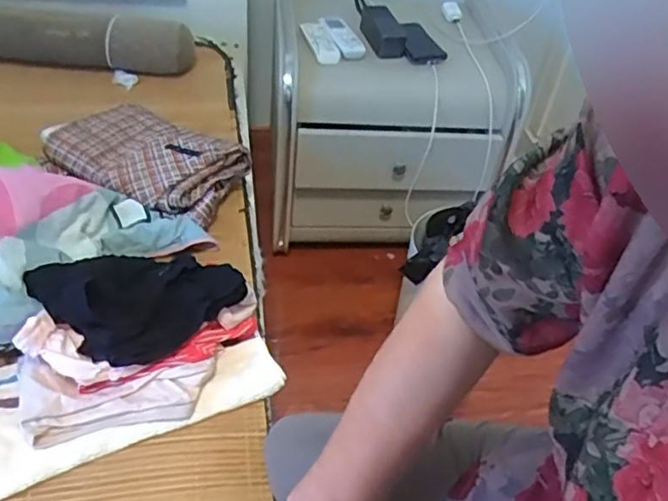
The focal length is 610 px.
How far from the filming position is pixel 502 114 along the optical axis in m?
1.204

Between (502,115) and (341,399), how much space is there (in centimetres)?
63.3

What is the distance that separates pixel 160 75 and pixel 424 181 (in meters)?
0.545

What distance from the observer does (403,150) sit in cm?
118.8

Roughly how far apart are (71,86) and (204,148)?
1.340 feet

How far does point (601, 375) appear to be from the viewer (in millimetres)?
319

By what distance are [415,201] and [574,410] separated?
954mm

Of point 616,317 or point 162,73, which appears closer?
point 616,317

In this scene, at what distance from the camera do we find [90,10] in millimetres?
1213

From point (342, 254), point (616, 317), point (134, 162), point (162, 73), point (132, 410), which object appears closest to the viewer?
point (616, 317)

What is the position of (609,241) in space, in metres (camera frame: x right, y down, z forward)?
(0.131, -0.004, 0.289)

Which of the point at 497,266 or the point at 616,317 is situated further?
the point at 497,266

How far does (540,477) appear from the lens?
456 mm

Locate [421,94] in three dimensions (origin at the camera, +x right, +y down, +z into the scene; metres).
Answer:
(0.175, -0.311, 1.214)

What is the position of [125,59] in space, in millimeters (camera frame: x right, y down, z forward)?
(-381, -350, 1118)

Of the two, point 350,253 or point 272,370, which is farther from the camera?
point 350,253

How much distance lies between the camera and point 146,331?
601 mm

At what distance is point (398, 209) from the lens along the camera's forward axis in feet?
4.325

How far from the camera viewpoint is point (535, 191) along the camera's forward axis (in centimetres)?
37.4

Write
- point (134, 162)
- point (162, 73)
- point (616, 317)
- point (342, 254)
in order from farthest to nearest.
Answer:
point (342, 254) > point (162, 73) > point (134, 162) > point (616, 317)

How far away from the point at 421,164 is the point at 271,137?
1.718 feet

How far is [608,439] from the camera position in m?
0.290

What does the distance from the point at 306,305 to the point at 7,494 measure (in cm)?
80.2
